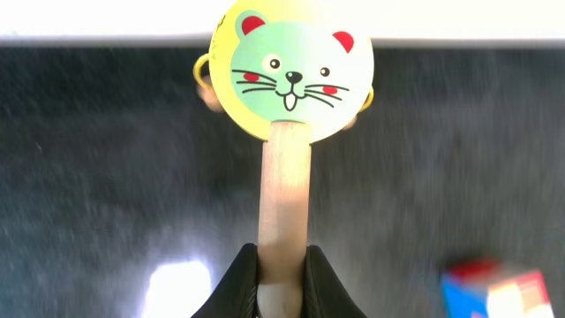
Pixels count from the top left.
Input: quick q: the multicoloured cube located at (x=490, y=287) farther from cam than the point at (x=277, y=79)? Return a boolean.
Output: True
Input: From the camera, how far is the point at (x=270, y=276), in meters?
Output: ~0.081m.
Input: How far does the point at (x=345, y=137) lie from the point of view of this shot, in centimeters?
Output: ~26.4cm.
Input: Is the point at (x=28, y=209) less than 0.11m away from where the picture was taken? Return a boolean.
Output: False
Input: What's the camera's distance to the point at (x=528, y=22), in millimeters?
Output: ~313mm.
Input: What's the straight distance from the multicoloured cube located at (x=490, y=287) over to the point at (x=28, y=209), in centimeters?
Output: ~36.5cm.
